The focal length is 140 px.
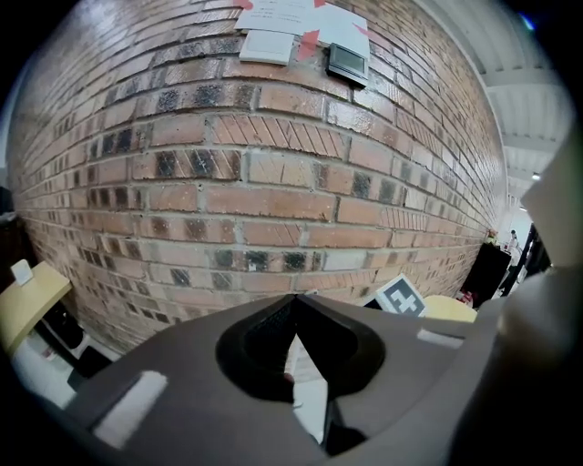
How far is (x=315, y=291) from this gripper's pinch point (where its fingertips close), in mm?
252

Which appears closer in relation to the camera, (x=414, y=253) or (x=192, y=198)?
(x=192, y=198)

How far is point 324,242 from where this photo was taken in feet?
0.949

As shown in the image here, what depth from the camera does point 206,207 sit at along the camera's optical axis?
22.0 centimetres

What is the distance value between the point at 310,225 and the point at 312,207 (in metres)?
0.035

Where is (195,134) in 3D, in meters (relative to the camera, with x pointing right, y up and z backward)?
(-0.161, 0.163, -0.172)

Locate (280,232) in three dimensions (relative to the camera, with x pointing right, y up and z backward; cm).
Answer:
(-2.3, -0.1, -26.3)

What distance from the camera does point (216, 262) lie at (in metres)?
0.260

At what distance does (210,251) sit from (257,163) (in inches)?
7.49

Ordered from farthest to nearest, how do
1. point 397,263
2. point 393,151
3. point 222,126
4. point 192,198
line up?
point 397,263
point 393,151
point 192,198
point 222,126

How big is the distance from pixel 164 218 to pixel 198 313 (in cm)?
26.7

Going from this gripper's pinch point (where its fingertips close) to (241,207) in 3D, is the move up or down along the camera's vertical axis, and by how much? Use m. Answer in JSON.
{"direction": "up", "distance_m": 0.097}

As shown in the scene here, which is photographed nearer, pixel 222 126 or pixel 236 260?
pixel 222 126

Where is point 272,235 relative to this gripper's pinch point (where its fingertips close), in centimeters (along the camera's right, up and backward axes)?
(-4.5, 4.7, -15.2)

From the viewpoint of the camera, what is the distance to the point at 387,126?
221mm

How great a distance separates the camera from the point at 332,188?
0.251 m

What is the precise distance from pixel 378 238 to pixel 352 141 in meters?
0.236

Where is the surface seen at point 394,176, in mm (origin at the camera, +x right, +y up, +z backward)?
(240, 131, -265)

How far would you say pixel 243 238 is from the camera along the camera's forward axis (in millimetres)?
254

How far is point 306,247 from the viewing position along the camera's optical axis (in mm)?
285

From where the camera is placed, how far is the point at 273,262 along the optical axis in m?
0.283

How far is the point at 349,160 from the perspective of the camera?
0.235 meters

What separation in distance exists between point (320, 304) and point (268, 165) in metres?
0.216

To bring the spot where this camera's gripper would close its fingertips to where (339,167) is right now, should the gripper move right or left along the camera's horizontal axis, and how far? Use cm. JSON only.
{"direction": "right", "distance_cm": 8.1}

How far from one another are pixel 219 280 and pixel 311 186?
280 millimetres

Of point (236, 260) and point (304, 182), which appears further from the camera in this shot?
point (236, 260)

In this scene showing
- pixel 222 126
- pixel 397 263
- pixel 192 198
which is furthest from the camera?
pixel 397 263
